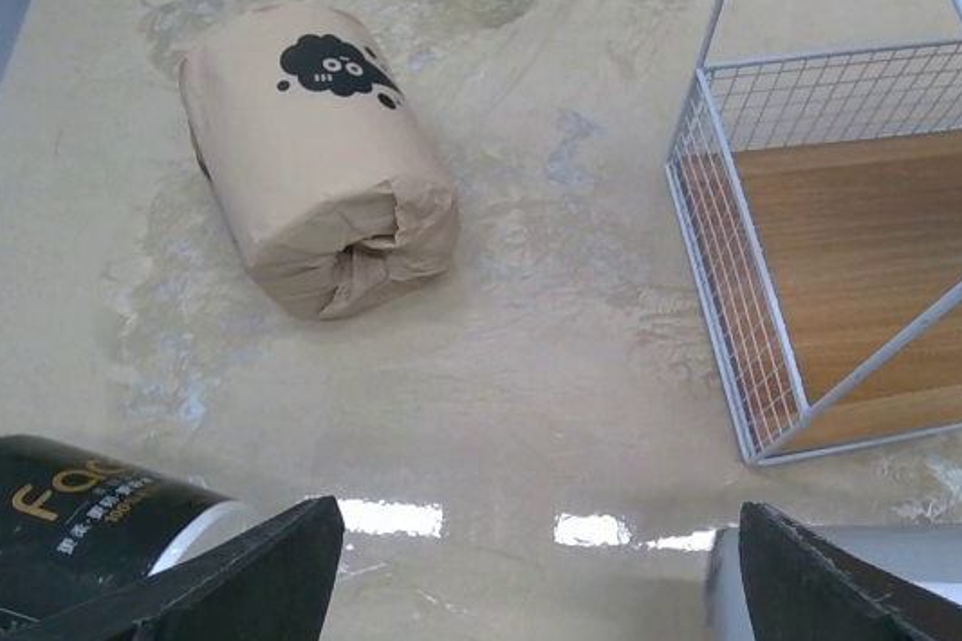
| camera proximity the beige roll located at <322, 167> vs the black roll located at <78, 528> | The black roll. |
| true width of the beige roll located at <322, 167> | 101 mm. |
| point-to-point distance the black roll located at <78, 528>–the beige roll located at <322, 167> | 173 mm. |
